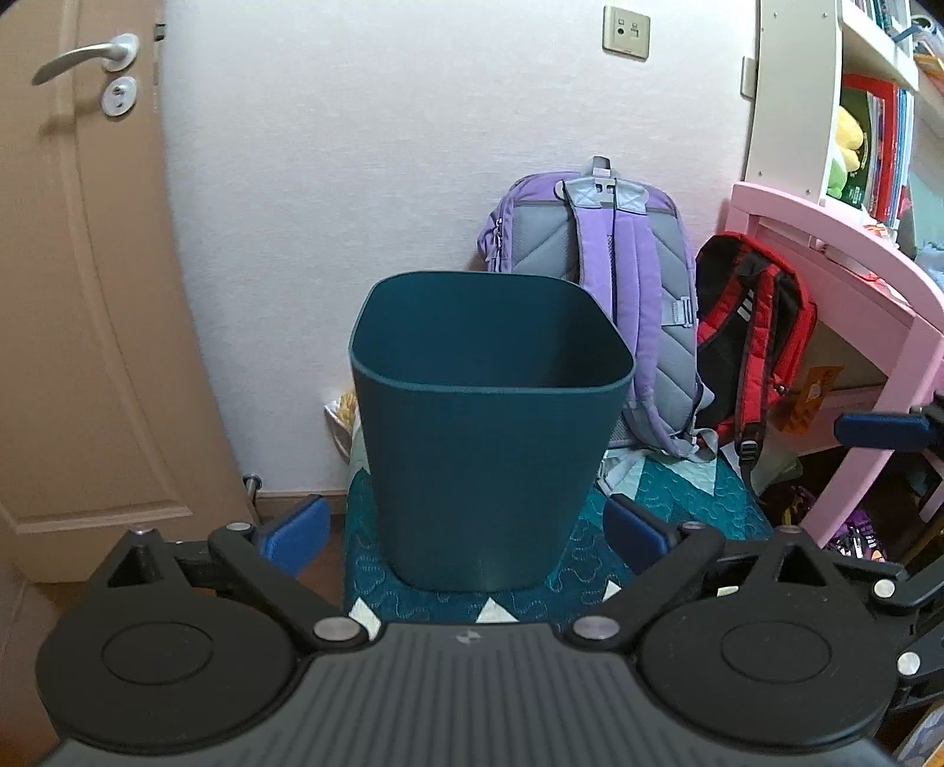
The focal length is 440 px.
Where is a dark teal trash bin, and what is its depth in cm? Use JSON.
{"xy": [489, 485], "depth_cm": 34.2}
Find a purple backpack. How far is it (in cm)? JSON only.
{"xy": [597, 230], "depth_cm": 56.4}
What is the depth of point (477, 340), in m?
0.508
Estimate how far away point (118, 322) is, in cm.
49.1
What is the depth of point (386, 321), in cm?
44.6
